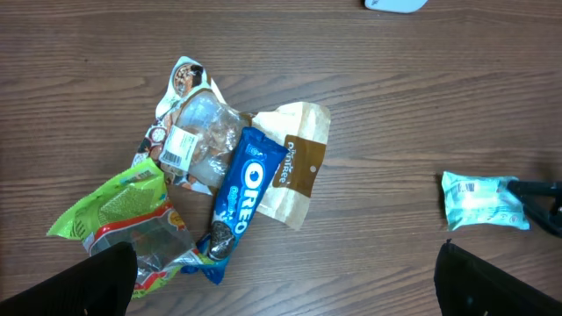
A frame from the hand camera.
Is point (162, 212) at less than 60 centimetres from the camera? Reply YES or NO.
YES

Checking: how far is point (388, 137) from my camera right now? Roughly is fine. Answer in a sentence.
That's 42 centimetres.

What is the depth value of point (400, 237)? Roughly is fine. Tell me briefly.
About 41 centimetres.

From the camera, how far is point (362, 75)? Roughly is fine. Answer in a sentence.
It's about 42 centimetres away.

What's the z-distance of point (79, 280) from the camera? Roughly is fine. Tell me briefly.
Estimated at 7 centimetres.

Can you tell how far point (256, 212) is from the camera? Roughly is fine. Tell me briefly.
38 centimetres or so.

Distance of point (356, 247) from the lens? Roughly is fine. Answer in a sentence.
Its depth is about 40 centimetres.

